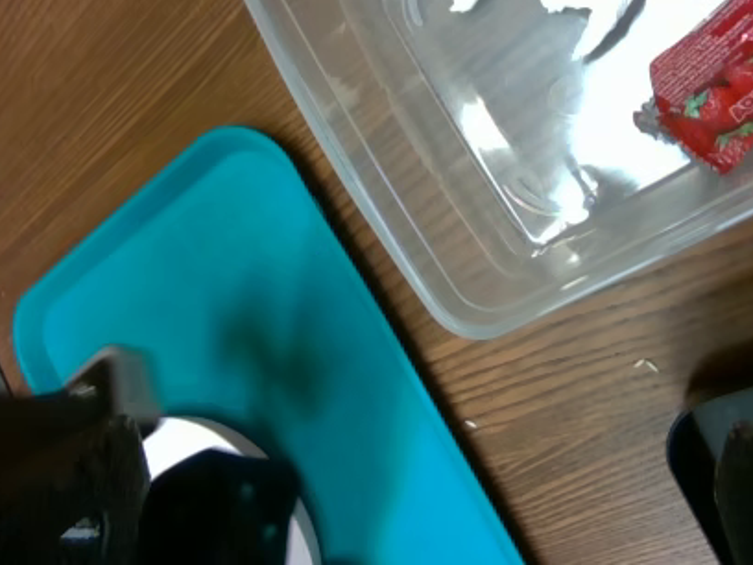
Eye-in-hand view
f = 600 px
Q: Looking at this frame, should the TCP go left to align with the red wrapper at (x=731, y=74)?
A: No.
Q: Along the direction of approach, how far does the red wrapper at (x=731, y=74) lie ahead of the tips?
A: 14.9cm.
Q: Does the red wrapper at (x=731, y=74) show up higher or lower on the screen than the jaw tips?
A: Higher.
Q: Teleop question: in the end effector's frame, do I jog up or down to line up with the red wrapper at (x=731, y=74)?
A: Up.
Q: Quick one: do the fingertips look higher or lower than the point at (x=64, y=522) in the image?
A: Higher.
